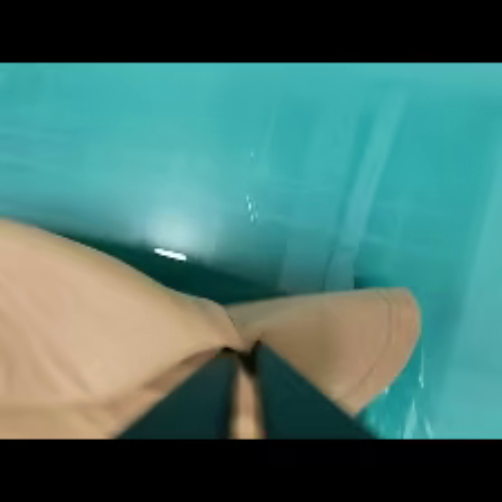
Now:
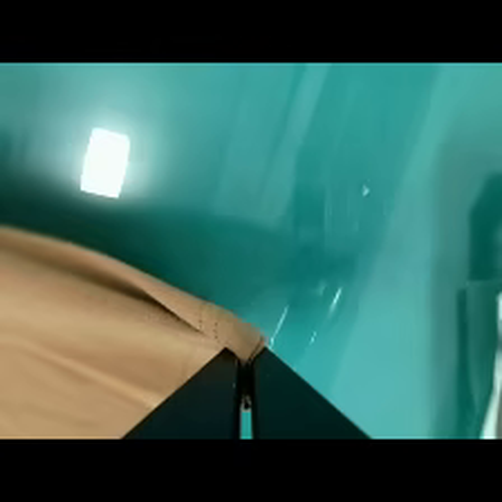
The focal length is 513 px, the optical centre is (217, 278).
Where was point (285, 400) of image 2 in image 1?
on the gripper
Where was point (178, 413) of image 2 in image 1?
on the gripper
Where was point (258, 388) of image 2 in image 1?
on the gripper
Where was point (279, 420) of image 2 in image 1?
on the gripper
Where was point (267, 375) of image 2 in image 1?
on the gripper
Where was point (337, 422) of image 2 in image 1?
on the gripper
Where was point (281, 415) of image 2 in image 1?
on the gripper
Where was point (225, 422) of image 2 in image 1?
on the gripper
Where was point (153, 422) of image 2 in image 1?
on the gripper
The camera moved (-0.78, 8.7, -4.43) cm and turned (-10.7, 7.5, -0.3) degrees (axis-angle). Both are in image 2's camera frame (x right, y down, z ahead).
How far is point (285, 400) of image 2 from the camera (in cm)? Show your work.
Same point in image 1: it moves with the camera, so can't triangulate
Estimated depth ≈ 12.4 cm
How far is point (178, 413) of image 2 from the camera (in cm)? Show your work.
Same point in image 1: it moves with the camera, so can't triangulate
Estimated depth ≈ 11.5 cm
